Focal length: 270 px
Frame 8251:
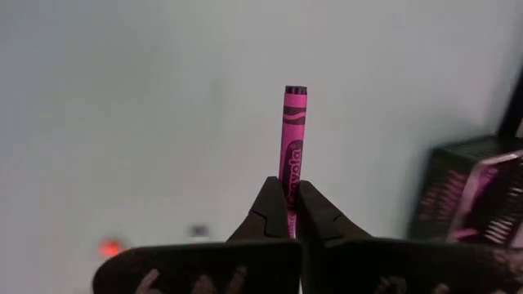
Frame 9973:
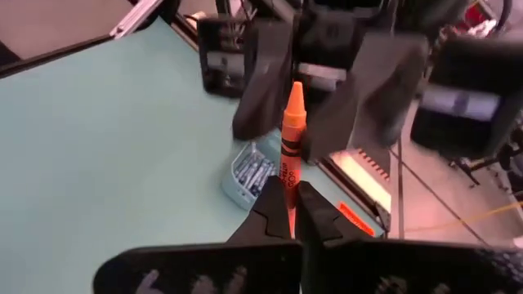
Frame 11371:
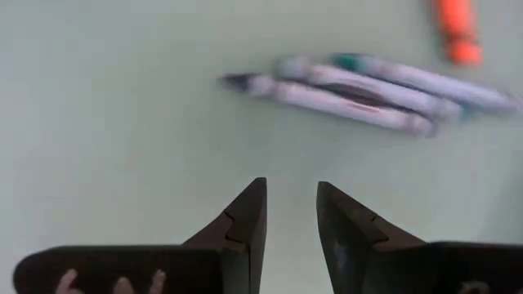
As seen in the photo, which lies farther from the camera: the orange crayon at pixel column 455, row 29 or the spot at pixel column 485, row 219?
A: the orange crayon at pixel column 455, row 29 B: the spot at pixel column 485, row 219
B
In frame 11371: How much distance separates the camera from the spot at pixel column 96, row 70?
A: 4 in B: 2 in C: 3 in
A
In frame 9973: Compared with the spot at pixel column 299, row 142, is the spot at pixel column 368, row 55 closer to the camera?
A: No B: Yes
A
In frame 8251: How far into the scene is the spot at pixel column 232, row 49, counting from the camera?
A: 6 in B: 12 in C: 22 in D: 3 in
A
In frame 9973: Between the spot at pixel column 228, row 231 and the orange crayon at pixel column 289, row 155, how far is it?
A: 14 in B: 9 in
A
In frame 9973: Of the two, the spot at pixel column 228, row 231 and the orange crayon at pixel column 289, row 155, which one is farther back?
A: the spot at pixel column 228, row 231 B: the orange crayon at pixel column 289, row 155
A
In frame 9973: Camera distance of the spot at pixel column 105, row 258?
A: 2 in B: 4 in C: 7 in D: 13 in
D
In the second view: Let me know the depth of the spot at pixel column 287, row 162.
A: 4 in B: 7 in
A
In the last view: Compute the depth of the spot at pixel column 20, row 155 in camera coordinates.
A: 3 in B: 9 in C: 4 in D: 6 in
C
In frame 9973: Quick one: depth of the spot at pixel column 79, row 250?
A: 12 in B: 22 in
A
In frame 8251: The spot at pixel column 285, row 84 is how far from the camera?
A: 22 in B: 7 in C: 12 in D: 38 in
B
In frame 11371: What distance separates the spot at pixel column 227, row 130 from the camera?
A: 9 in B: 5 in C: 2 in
B
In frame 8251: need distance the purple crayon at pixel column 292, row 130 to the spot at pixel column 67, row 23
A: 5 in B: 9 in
A
